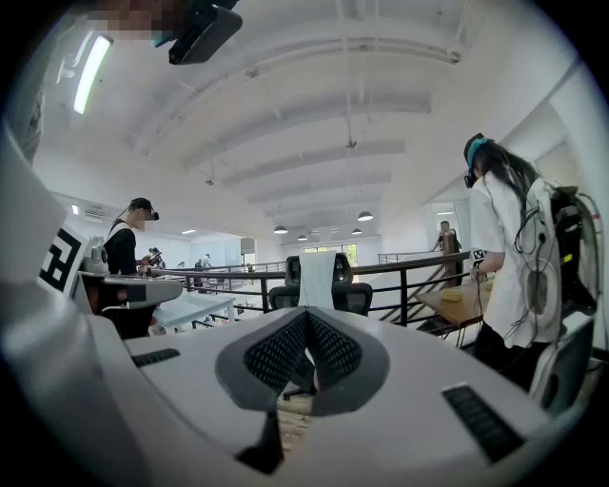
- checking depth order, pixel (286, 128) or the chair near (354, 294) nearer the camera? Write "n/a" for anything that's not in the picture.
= chair near (354, 294)
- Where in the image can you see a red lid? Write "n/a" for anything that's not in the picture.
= n/a
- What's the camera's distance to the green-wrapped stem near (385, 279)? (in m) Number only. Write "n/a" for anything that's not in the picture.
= n/a
